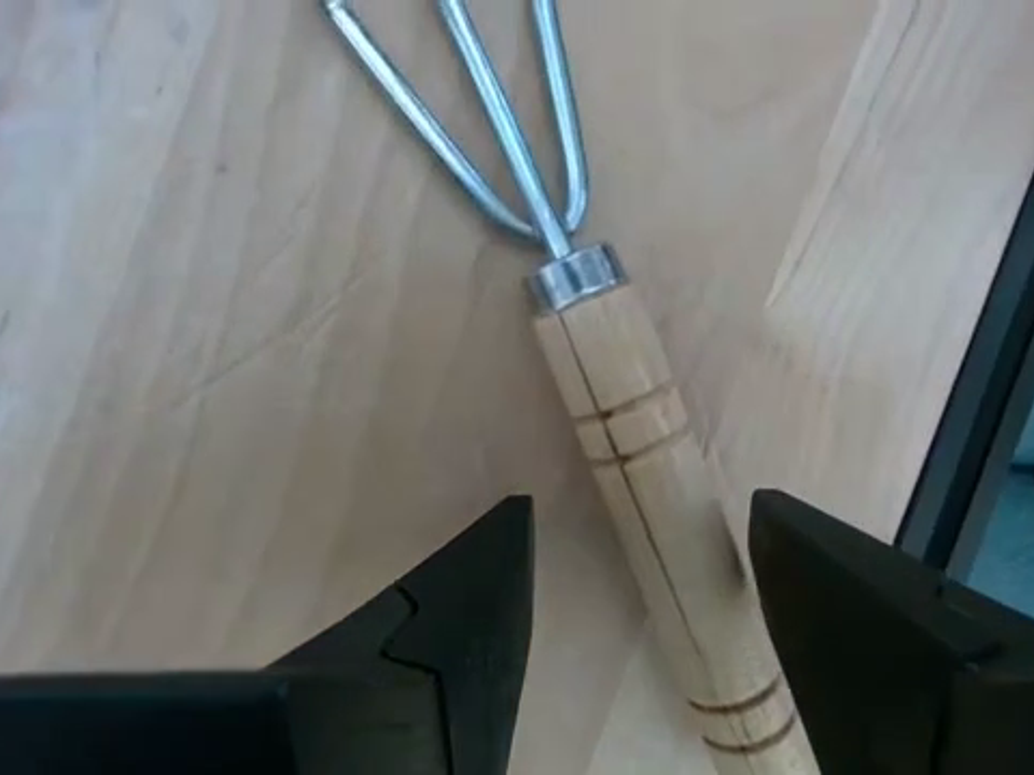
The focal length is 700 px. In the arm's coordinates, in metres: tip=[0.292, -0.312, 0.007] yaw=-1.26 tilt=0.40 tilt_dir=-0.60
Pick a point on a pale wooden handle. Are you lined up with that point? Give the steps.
Pale wooden handle: pixel (602, 345)
Where the gripper would land: (636, 515)
Error right in the picture ≈ -0.007 m
Error up in the picture ≈ 0.026 m
Picture right, in the arm's axes = (cos(yaw), sin(yaw)) = (cos(-1.26), sin(-1.26)) = (0.306, -0.952)
Picture up, in the arm's axes = (-sin(yaw), cos(yaw)) = (0.952, 0.306)
Move = error right · picture right + error up · picture up = -0.007 · (0.306, -0.952) + 0.026 · (0.952, 0.306) = (0.023, 0.015) m
Goal = tip + move = (0.292, -0.312) + (0.023, 0.015) = (0.315, -0.297) m
Distance to move = √(0.023² + 0.015²) = 0.027 m
Lined up (within 0.02 m)? 0.027 ≥ 0.02, so no
